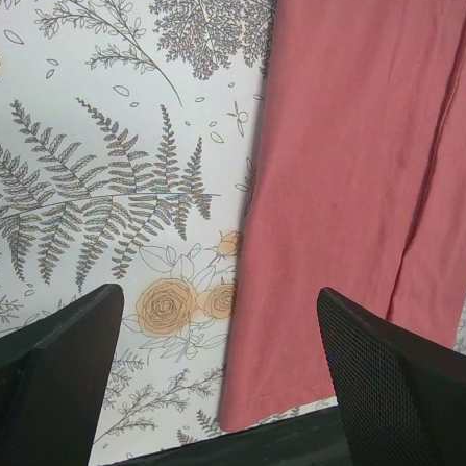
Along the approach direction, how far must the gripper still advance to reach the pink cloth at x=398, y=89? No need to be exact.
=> 7 inches or so.
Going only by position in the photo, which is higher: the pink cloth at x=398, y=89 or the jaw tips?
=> In the photo, the pink cloth at x=398, y=89 appears higher than the jaw tips.
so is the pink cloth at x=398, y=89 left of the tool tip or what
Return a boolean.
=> false
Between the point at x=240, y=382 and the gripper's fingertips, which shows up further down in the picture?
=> The point at x=240, y=382 is further down in the picture.
